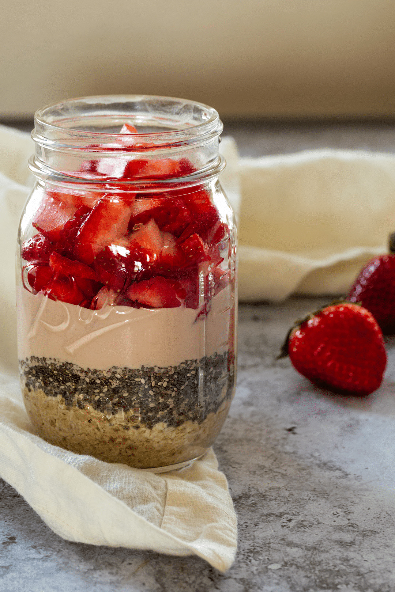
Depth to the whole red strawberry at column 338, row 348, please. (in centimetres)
43.6 cm

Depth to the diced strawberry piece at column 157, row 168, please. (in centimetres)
34.6 cm

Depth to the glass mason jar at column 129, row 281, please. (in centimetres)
34.1 cm

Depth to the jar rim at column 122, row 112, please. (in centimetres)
40.3 cm

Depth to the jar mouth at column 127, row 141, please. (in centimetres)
34.2 cm

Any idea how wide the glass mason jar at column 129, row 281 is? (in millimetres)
77 mm

